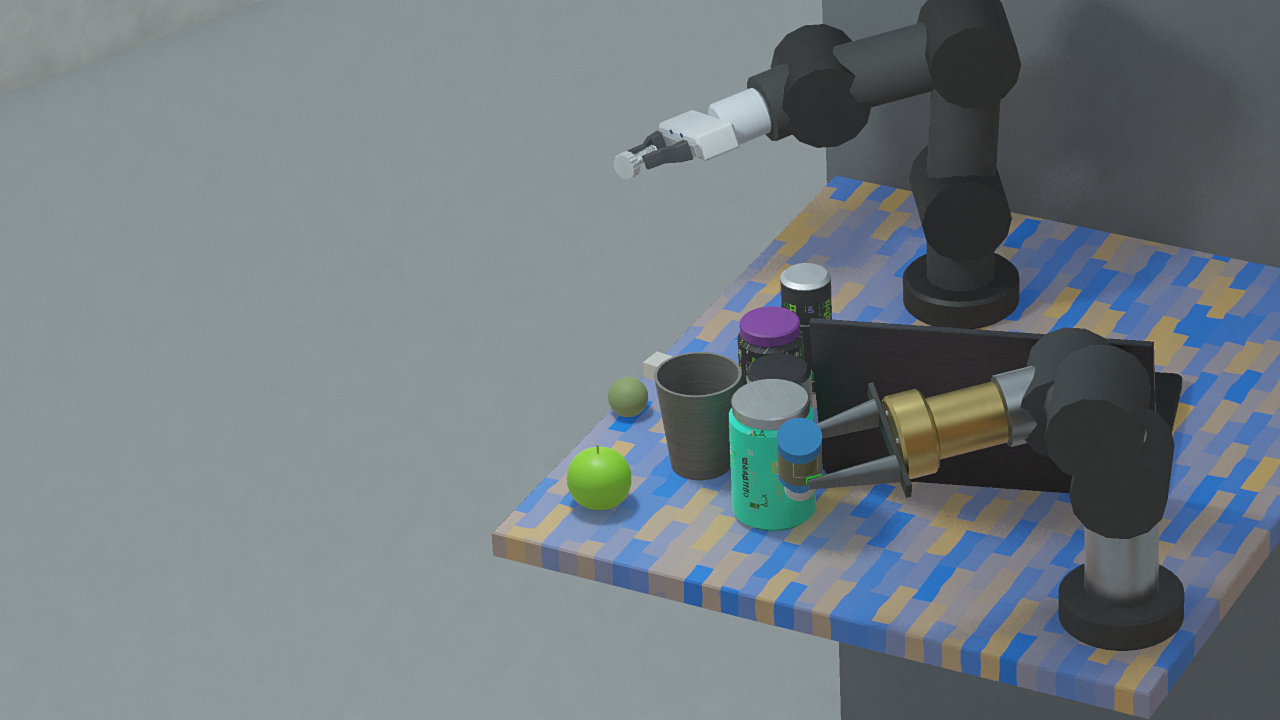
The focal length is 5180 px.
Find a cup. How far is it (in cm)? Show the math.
Position in the image: (697, 411)
Endpoints: (698, 352), (698, 479)
Apparent size = 479 − 352 = 127 px
Physical size ≈ 13.1 cm
Distance from the camera = focal length × physical size / apparent size = 5180 × 13.1 / 127 = 534.3 cm
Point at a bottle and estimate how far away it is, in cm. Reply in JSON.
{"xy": [798, 456], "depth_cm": 499.0}
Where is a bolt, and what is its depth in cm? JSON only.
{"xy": [630, 163], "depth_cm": 546.3}
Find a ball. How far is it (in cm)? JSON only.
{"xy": [628, 396], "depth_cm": 540.7}
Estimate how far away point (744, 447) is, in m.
5.187
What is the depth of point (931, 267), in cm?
556.8
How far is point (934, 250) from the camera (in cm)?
555.2
